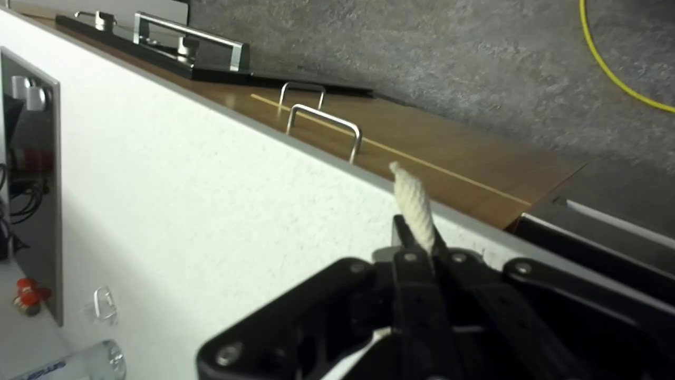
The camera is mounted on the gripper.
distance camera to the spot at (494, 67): 103 cm
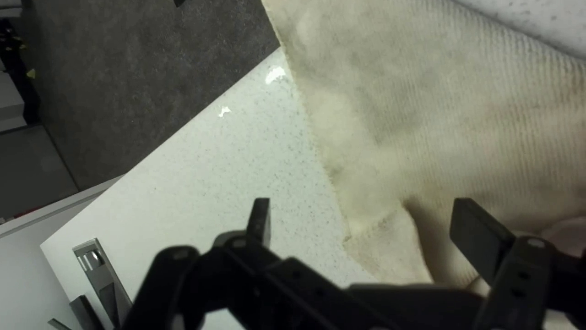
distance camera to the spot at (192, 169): 36 cm
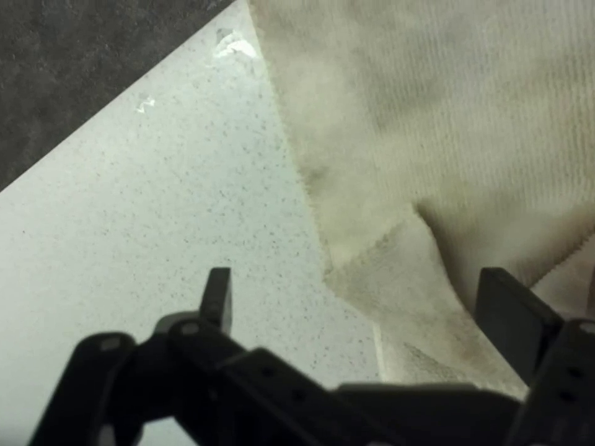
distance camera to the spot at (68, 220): 35 cm
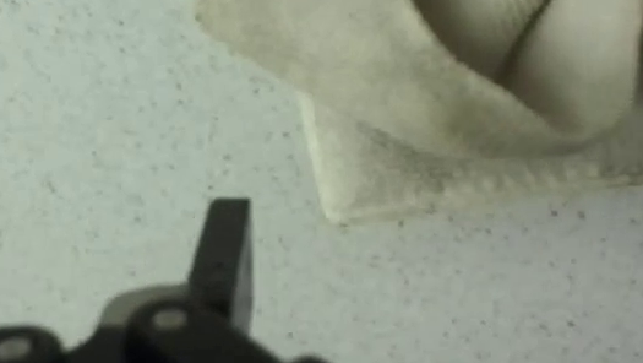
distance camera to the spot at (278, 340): 31 cm
